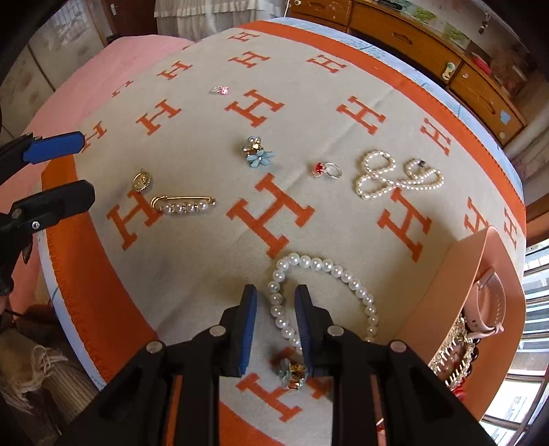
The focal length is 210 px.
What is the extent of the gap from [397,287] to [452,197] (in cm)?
12.1

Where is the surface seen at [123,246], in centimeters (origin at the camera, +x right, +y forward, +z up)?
(-12.1, 13.6, -0.8)

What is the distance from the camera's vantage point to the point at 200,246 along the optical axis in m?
0.137

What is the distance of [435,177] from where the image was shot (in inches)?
6.28

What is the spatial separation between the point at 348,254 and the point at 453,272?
0.086 m

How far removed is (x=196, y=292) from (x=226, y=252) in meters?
0.034

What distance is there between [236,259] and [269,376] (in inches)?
3.19

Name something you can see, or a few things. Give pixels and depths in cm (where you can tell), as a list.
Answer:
- peach cardboard box (443,292): 10.7 cm
- pink watch (491,302)
- pearl bracelet (323,292)

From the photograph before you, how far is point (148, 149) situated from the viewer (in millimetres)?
162

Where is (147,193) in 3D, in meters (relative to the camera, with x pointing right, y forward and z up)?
(-0.106, 0.149, 0.036)

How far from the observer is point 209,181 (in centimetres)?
15.1

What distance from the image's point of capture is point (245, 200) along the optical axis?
0.481 feet

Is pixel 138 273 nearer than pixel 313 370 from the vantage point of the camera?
No

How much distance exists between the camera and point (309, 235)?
14.0cm

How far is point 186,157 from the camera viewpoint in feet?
0.518

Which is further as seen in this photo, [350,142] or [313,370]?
[350,142]

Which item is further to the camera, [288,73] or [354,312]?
[288,73]

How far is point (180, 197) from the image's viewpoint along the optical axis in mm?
146
